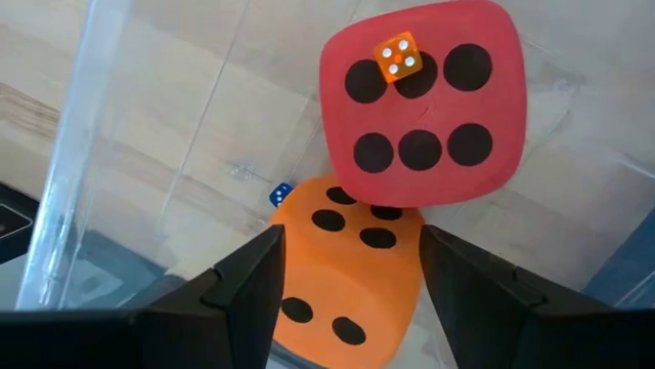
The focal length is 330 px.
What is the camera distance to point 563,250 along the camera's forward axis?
21.5 cm

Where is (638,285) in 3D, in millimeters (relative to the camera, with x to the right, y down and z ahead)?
(196, 64, 208)

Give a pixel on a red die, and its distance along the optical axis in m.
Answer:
[422,103], 0.131 m

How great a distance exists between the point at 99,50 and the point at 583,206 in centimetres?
35.1

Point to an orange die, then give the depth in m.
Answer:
[348, 272], 0.139 m

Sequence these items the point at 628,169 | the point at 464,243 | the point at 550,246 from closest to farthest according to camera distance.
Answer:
the point at 464,243 → the point at 628,169 → the point at 550,246

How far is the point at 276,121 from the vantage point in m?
0.233

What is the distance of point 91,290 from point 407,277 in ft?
1.062

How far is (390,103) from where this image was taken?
13.4cm

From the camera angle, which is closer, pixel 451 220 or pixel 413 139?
pixel 413 139

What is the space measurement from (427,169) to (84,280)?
13.55 inches

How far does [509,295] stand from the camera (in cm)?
6.4

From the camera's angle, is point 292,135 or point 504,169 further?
point 292,135

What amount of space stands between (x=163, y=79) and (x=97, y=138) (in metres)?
0.082

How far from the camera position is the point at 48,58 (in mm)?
258

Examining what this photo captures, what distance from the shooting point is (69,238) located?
1.007 ft

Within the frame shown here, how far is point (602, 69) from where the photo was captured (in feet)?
0.605

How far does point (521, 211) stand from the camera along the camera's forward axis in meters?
0.215

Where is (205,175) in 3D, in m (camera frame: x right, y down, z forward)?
(-0.094, -0.005, 0.257)
